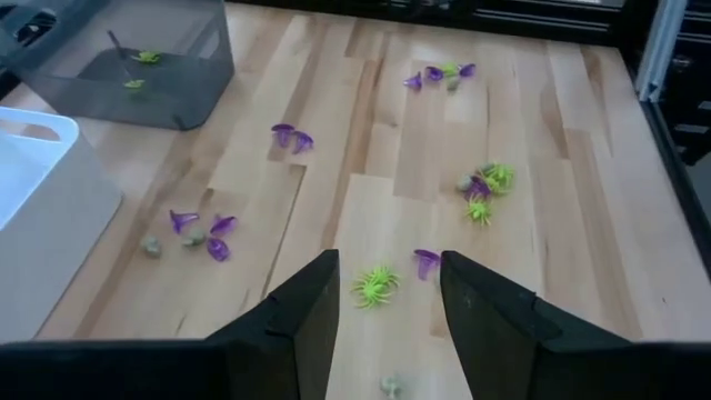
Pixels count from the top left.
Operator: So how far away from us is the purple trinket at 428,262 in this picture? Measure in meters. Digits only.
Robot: 0.303
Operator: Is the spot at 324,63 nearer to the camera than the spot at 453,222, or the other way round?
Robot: spot at 453,222
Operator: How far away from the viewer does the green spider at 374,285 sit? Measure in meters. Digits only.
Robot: 0.285
